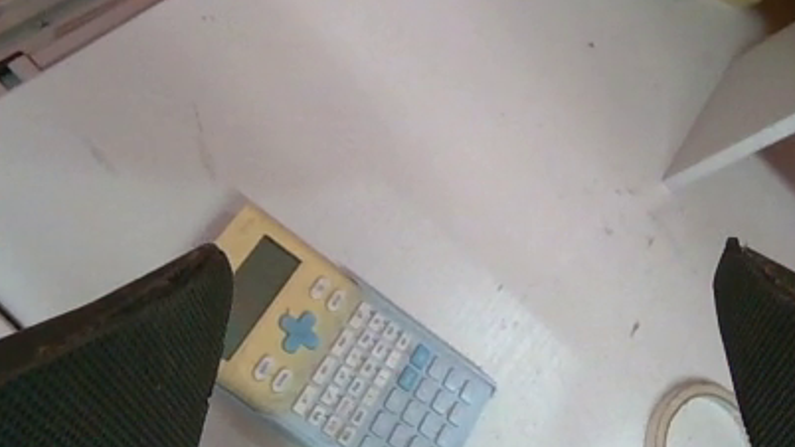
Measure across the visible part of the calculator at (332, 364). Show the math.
True size ≈ 8.0 cm
Opposite edges: (283, 432), (383, 297)
Size in the image = sqrt((383 - 283)^2 + (432 - 297)^2) = 168 px
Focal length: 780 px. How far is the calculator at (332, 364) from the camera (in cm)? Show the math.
Distance from the camera = focal length * true size / size in the image = 780 * 8.0 / 168 = 37.1 cm
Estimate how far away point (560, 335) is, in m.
0.46
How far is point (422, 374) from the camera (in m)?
0.39
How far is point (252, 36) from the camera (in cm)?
43.1
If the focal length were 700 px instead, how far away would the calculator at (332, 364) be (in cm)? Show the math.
Distance from the camera = focal length * true size / size in the image = 700 * 8.0 / 168 = 33.3 cm
